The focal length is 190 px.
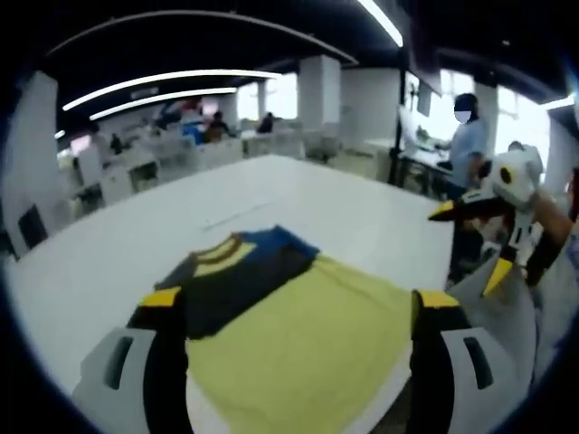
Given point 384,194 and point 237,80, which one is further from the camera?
point 237,80

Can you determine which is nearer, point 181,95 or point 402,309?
point 402,309

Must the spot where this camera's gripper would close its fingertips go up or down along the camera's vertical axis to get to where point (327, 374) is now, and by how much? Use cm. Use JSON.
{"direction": "down", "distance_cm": 16.8}

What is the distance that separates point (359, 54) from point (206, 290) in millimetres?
5178

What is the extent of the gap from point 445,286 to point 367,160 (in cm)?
442.8

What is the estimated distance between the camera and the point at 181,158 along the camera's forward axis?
5.303 ft

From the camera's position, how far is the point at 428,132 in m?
2.86

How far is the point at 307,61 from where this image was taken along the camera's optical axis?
3.53 meters

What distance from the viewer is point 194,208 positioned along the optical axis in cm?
60.5

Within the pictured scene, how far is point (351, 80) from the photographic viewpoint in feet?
12.94

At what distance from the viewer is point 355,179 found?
867 mm

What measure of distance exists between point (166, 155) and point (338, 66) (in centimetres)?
438.0

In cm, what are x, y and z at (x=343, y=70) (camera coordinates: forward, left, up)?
(395.2, -122.7, 370.2)

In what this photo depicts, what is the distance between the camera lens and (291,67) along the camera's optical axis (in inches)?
163.74

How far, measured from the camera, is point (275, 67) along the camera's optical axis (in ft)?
14.11

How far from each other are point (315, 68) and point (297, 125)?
2.00 m

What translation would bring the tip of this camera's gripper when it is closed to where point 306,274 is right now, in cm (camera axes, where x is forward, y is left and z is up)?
(24.1, -2.2, -7.2)

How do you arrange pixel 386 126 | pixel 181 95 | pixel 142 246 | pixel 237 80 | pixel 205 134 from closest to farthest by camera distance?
pixel 142 246
pixel 205 134
pixel 386 126
pixel 181 95
pixel 237 80

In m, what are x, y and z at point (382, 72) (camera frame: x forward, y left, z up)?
(3.387, -2.059, 3.348)

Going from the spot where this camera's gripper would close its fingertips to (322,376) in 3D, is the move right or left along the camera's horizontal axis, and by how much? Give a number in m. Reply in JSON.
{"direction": "right", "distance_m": 0.037}

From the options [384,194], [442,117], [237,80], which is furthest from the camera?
[237,80]

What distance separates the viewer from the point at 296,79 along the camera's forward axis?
428.3 cm

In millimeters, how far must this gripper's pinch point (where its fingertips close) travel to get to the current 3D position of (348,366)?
194

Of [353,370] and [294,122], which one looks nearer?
[353,370]

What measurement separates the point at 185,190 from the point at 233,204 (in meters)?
0.32

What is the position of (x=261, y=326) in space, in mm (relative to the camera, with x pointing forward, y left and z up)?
(258, 54, -179)

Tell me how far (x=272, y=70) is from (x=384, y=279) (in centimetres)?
605.1
